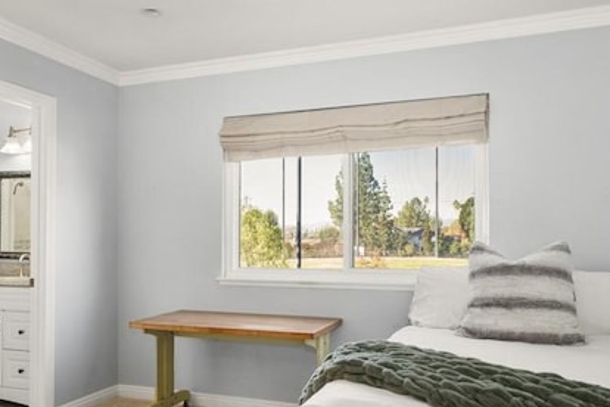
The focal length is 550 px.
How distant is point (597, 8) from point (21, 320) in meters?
4.00

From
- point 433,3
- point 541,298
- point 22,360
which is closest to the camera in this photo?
point 541,298

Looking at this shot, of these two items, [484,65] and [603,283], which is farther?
[484,65]

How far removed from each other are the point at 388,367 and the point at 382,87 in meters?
2.29

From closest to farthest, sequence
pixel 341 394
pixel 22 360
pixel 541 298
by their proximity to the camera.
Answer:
pixel 341 394, pixel 541 298, pixel 22 360

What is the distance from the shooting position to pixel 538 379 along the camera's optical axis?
1539 mm

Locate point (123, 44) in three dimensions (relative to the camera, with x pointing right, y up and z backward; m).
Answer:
(-1.17, 1.01, -3.55)

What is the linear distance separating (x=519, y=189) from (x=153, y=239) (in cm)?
249

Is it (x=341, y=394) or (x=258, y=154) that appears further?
(x=258, y=154)

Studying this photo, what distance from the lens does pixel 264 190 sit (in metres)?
3.92

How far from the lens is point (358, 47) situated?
358cm

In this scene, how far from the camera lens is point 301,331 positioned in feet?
9.77

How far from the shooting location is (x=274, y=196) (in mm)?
3898

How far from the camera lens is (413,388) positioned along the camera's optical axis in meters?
1.47

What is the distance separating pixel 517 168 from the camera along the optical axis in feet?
10.7

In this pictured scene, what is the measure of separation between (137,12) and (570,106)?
2.46 meters

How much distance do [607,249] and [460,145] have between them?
100 centimetres

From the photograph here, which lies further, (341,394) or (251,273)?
(251,273)

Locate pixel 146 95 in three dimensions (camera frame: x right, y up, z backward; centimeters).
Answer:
(-118, 80, -410)

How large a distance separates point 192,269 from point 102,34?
164 centimetres

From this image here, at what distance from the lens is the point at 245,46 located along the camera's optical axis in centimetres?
361

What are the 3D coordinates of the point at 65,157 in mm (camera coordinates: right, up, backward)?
(-1607, 309, -3638)

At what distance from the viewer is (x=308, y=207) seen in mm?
3803
